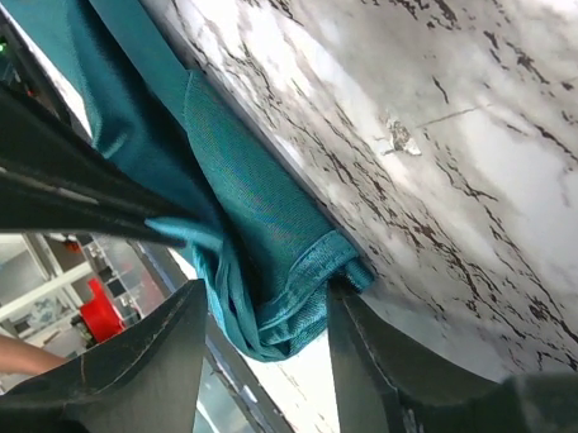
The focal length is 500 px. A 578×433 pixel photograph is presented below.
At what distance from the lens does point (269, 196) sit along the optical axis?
143mm

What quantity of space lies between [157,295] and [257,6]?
1.584ft

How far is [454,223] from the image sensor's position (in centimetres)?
9.7

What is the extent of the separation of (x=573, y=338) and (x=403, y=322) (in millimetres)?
51

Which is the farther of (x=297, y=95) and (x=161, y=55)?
(x=161, y=55)

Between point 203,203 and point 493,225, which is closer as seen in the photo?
point 493,225

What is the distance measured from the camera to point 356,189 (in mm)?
120

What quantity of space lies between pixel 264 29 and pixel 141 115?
0.226 ft

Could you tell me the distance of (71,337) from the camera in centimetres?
111.5

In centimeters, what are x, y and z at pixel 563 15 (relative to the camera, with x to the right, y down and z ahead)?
(3.4, -2.5, 6.2)

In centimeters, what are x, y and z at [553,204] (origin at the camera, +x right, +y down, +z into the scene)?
(4.1, -0.2, 7.7)

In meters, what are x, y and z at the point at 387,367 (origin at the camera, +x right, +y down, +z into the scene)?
(0.016, 0.025, 0.082)

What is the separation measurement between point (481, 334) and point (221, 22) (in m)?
0.102

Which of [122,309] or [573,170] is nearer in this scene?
[573,170]

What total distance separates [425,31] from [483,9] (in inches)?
0.45

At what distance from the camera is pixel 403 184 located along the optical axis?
0.343 feet

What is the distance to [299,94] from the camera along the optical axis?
12.0 cm

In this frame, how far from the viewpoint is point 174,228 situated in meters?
0.161

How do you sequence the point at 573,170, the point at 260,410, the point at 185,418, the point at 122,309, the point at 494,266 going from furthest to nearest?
the point at 122,309, the point at 260,410, the point at 185,418, the point at 494,266, the point at 573,170

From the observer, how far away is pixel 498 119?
0.077 metres

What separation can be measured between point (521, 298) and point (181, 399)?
75 millimetres

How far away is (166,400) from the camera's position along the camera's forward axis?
3.83 inches

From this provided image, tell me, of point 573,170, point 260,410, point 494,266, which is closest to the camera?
point 573,170
